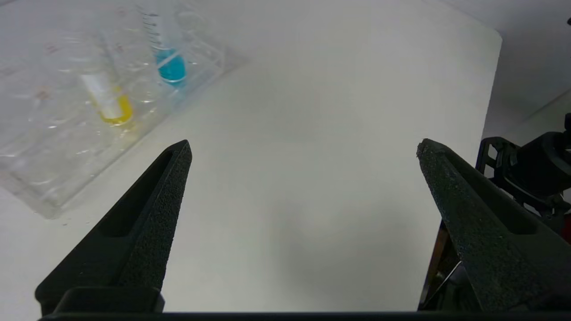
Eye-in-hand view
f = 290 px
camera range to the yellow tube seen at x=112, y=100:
247mm
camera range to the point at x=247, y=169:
314mm
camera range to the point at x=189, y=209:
278mm
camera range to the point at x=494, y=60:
560mm
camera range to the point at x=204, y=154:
311mm
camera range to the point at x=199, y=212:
278mm
